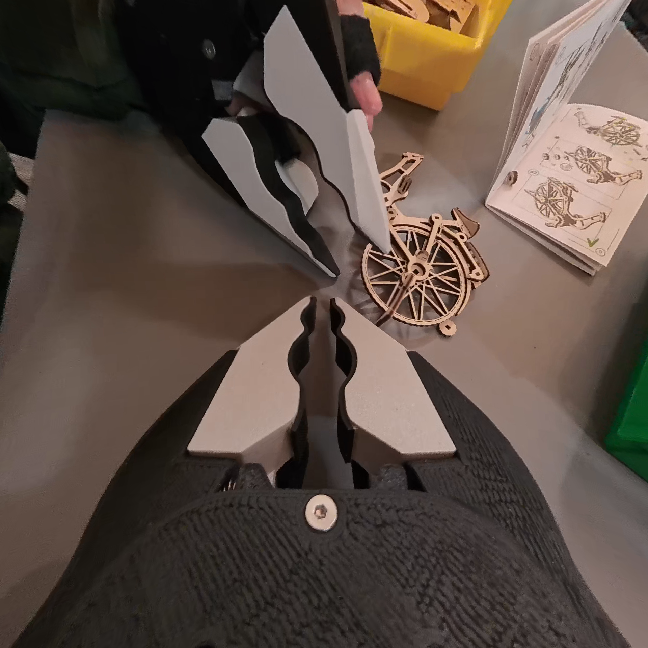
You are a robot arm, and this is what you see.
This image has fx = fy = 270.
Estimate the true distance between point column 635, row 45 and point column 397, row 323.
44.8cm
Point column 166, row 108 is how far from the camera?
13.9cm
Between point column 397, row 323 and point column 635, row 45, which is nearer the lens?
Point column 397, row 323
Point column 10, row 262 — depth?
16.5cm
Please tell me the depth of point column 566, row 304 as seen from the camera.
18.1cm
